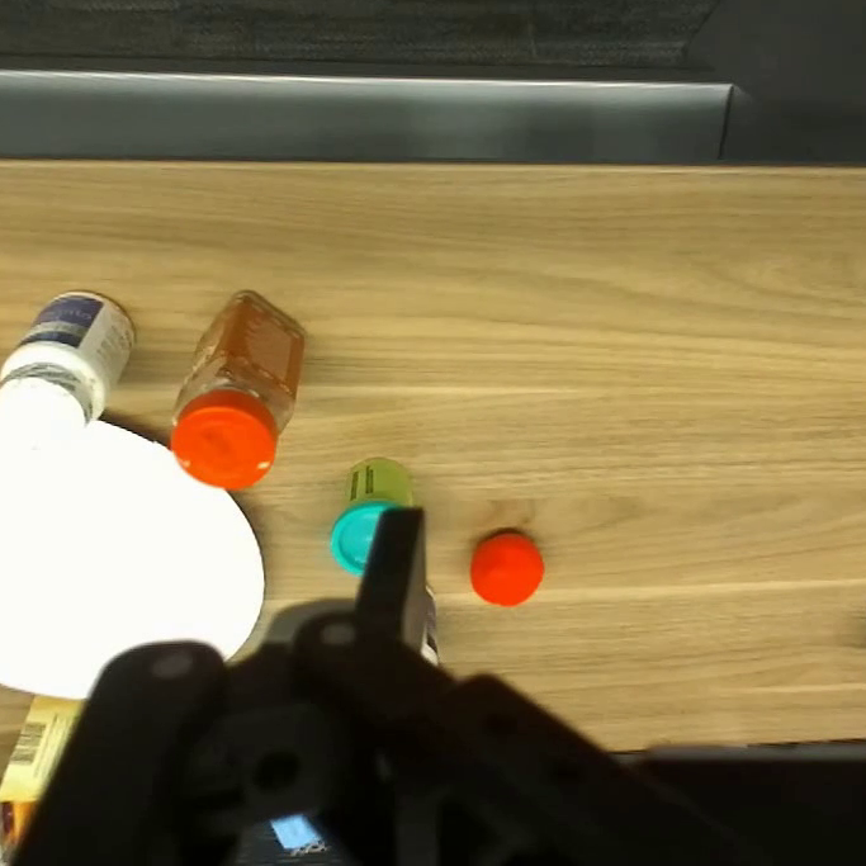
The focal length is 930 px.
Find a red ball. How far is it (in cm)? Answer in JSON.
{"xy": [507, 569], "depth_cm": 54.8}
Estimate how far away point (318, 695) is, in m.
0.11
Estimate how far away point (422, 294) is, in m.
0.49
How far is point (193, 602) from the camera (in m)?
0.58
